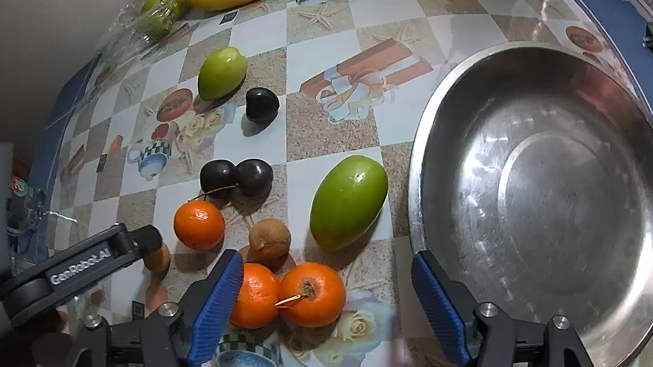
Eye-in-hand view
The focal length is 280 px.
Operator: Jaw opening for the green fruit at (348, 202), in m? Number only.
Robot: 0.036
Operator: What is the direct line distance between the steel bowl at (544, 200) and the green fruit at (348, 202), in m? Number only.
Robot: 0.133
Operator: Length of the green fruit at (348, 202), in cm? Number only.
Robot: 5.6
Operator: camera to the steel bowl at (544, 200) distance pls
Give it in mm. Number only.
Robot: 141
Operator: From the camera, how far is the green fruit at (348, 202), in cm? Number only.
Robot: 14.3
